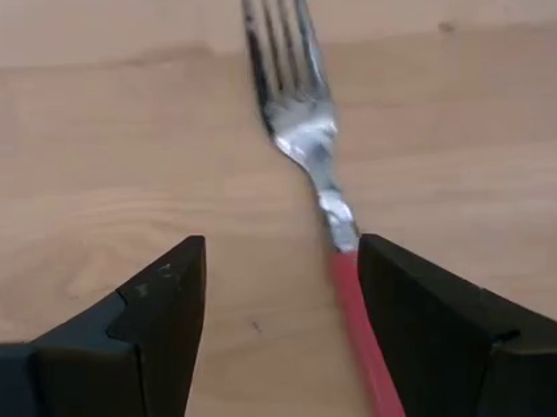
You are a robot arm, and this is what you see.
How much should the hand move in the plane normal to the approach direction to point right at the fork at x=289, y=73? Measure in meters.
It's 0.009 m to the right and 0.039 m up in the gripper's frame.
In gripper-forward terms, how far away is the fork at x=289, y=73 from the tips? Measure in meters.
0.072 m in the pointing direction.
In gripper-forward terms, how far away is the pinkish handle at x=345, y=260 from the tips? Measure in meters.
0.037 m in the pointing direction.
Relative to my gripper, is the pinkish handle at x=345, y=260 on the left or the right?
Going by the photo, right.
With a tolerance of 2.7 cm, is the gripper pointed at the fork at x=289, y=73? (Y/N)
N
